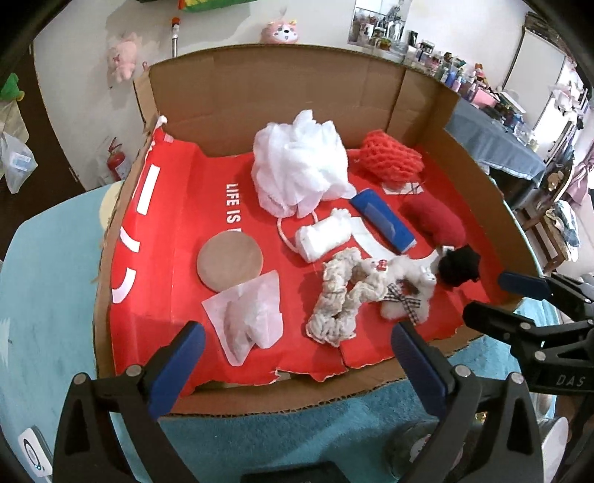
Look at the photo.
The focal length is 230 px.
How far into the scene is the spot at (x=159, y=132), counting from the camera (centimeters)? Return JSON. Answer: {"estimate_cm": 18.2}
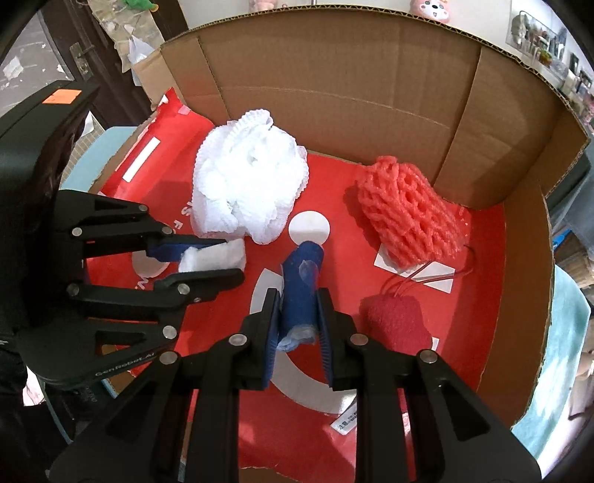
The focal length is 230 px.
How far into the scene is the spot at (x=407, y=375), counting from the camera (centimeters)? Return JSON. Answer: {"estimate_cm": 6.3}
